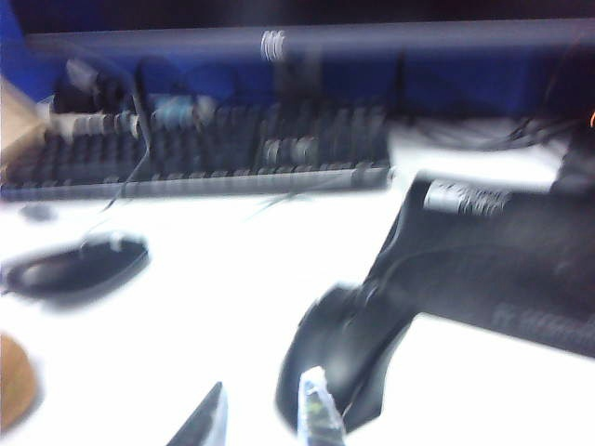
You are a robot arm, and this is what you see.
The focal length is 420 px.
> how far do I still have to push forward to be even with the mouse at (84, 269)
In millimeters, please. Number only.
183
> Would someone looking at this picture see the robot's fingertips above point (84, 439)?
yes
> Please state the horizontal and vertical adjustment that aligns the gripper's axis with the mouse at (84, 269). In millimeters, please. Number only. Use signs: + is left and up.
(156, -112)
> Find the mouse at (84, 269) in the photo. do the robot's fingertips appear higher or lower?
lower
